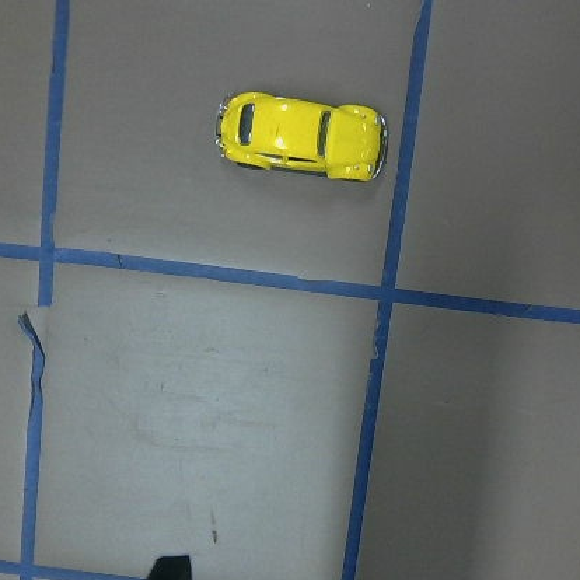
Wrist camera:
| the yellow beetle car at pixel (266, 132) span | 11.4 centimeters |
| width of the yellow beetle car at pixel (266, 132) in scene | 4.3 centimeters |
